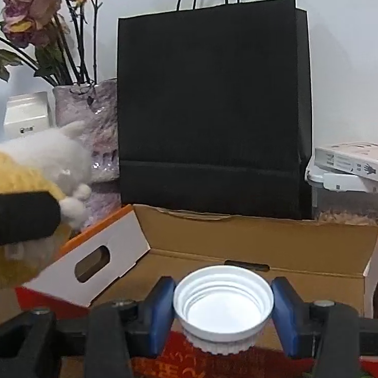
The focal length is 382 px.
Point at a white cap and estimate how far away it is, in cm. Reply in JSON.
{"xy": [222, 301], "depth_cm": 12.9}
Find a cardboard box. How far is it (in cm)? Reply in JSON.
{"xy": [247, 241], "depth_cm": 47.0}
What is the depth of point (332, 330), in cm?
8.2
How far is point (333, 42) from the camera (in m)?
0.48
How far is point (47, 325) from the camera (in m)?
0.08
